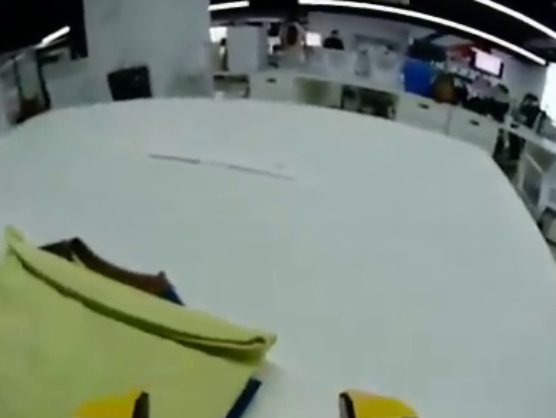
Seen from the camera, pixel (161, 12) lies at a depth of 2.371 m.
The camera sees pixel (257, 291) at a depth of 0.249 m.
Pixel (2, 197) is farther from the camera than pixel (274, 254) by 0.133 m.
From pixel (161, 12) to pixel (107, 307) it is 3.140 m.
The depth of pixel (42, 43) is 3.988 m.
